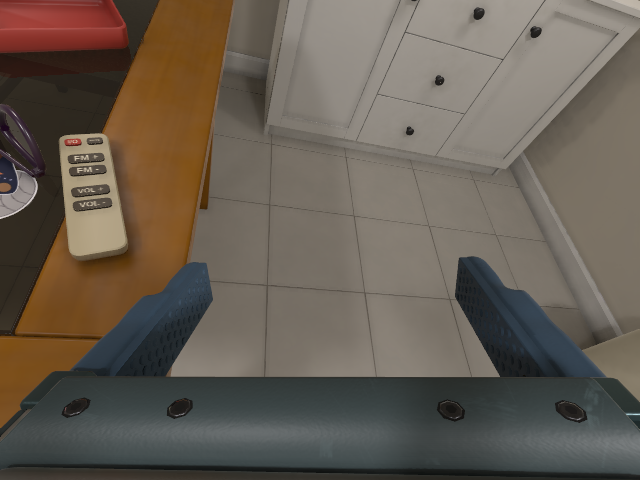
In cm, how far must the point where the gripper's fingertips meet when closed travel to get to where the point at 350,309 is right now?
103.8

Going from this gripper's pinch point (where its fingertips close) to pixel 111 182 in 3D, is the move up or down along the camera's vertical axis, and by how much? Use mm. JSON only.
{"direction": "up", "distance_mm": 65}

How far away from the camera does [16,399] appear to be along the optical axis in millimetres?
209

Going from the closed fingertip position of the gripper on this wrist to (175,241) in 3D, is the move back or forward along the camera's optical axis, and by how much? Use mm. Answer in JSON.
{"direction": "forward", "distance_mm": 131}

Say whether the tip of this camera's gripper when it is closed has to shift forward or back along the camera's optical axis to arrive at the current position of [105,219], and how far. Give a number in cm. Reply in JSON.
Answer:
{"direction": "forward", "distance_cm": 11.1}

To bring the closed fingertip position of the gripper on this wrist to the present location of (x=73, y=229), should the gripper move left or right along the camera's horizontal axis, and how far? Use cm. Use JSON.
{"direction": "left", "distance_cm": 18.4}

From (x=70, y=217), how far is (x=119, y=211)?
0.03 metres

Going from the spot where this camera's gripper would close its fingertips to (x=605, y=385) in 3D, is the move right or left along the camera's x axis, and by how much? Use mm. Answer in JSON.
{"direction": "right", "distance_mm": 61}

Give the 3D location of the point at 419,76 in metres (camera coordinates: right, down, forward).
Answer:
(0.369, -0.606, 1.334)

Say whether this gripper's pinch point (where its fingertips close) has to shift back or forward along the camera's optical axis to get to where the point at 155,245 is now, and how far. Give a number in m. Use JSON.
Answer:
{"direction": "forward", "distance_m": 0.124}

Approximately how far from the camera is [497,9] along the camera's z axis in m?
1.16

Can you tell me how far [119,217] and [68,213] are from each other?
34 millimetres

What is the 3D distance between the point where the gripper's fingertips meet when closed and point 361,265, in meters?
1.14

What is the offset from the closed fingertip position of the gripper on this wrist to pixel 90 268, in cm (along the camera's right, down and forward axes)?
(-17.2, 0.3, 10.0)

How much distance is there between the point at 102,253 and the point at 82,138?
0.12 m

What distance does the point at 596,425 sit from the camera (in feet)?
0.20

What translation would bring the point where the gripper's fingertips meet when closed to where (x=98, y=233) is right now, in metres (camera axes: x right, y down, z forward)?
(-0.168, -0.023, 0.103)

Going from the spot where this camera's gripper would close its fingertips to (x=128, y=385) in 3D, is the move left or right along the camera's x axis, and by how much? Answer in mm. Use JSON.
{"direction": "left", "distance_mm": 44}

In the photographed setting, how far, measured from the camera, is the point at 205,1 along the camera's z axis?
1.719ft

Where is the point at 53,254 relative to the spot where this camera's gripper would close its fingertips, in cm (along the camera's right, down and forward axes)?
(-19.8, -0.7, 9.8)
